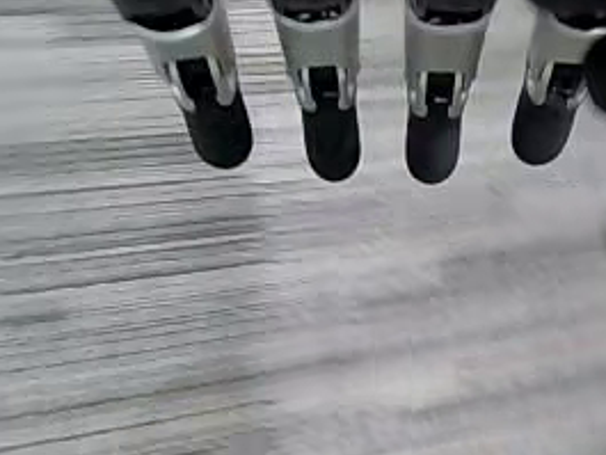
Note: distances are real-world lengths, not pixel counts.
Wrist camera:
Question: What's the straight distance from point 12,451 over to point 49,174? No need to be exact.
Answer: 211 mm.

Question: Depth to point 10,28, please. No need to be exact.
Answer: 621 mm.

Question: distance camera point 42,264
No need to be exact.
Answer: 589 mm.

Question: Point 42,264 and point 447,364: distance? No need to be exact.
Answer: 335 mm.

